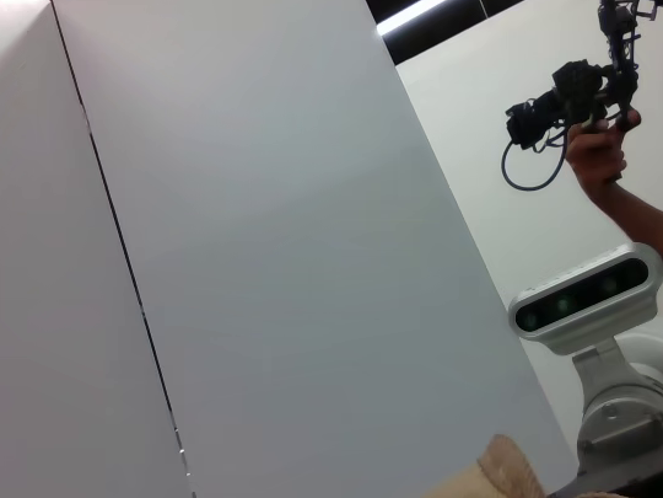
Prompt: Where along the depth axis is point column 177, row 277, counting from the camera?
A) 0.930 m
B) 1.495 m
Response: A)

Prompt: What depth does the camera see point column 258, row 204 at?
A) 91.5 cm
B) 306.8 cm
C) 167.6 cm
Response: A)

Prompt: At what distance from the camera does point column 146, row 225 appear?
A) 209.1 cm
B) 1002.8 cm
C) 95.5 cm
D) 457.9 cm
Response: C)

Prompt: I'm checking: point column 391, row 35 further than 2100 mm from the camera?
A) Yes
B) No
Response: A)

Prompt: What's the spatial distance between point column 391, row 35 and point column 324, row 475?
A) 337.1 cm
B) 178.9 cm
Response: A)

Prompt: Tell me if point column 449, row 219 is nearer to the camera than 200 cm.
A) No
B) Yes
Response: B)

